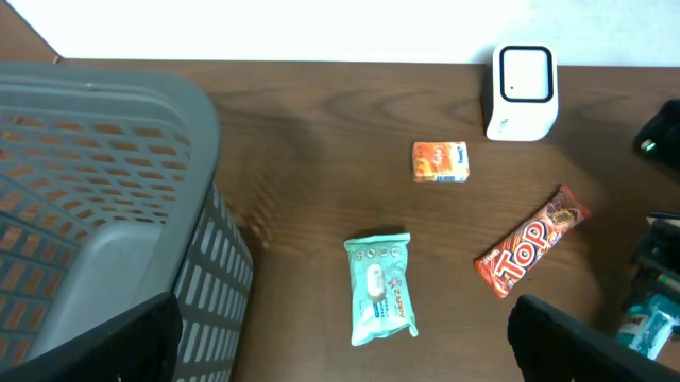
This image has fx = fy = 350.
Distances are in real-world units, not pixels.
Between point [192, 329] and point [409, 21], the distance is 512 mm.
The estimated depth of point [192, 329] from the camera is 260 mm.
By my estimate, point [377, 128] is 547 mm from the camera.
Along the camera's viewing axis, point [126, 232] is 471 mm out.
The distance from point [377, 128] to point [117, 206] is 374 mm.
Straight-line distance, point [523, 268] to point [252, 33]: 543 mm.
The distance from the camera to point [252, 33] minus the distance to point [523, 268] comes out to 148 mm.
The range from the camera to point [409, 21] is 537 mm.
